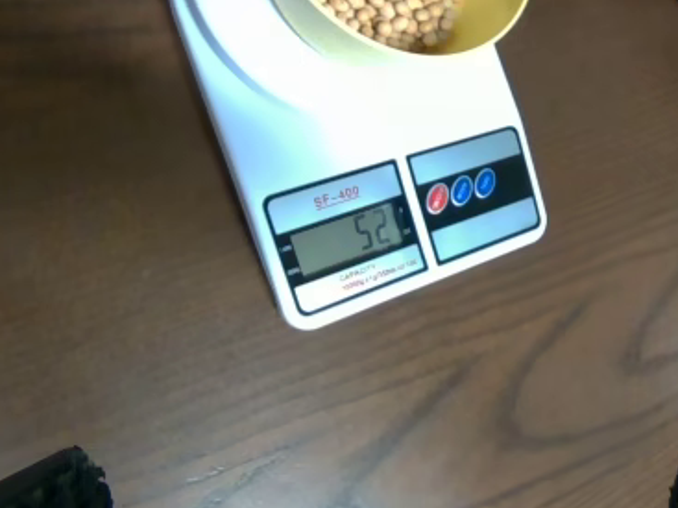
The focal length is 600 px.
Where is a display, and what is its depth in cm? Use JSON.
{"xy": [361, 233], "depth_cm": 27.9}
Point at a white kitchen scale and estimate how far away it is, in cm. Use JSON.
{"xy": [377, 154], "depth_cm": 28.2}
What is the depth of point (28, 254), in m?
0.242
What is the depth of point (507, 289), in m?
0.328
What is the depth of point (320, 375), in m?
0.283
